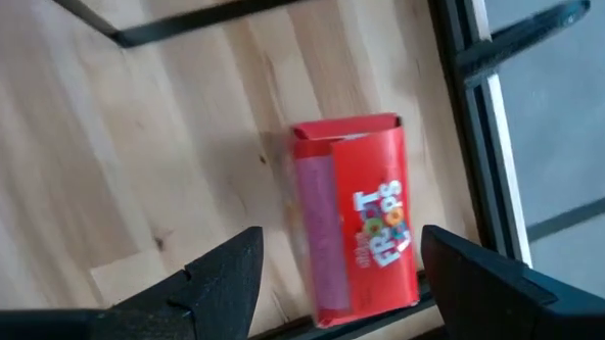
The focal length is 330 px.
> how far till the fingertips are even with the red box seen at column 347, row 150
1.2 centimetres.
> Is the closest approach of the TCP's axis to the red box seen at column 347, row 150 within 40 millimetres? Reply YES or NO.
YES.
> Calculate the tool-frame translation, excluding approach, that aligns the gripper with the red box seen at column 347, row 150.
Right: 0.1 centimetres, up: 2.7 centimetres.
